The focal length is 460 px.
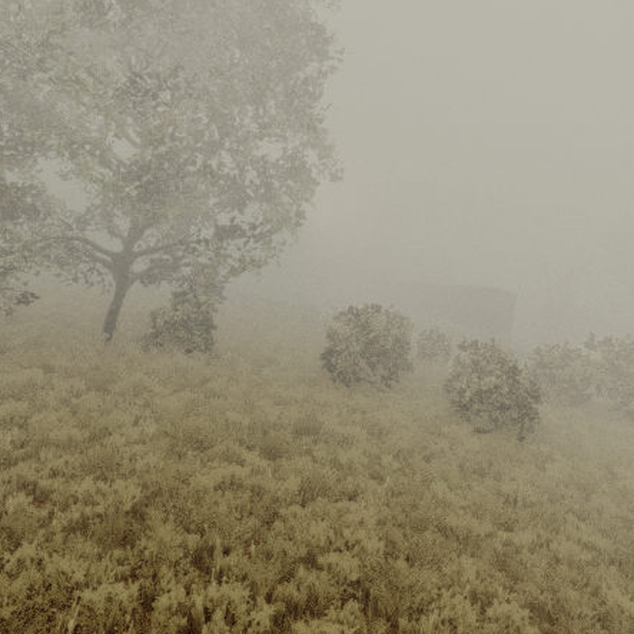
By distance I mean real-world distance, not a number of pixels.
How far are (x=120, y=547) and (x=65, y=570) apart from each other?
4.08ft

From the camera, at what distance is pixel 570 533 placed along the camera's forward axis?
8302mm

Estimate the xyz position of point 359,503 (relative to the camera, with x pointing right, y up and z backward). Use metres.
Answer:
(0.77, -3.18, -8.44)

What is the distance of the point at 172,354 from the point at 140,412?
4.66 m

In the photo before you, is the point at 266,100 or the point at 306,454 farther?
the point at 266,100

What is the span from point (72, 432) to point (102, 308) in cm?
1662

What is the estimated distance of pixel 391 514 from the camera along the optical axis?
773cm

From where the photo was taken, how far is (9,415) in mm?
9283

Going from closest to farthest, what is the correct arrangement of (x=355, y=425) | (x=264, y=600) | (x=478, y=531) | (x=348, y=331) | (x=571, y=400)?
1. (x=264, y=600)
2. (x=478, y=531)
3. (x=355, y=425)
4. (x=348, y=331)
5. (x=571, y=400)

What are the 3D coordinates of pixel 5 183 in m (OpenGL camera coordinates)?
(-8.97, 3.90, -13.16)

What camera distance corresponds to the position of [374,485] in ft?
29.3

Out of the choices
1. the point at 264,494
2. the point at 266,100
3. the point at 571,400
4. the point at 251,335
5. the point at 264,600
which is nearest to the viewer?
the point at 264,600

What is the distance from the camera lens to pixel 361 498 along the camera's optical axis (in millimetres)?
8438

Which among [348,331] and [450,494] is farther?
[348,331]

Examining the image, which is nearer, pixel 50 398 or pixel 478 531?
pixel 478 531

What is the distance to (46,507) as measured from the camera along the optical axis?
6.82 m

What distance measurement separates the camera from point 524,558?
7294 mm

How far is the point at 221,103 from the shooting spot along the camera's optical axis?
47.4ft

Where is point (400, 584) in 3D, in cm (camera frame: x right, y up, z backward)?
(102, -316, -591)

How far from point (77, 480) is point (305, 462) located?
3840mm

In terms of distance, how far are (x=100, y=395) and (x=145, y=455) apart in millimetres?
3975

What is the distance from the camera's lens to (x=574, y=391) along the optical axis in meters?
19.1
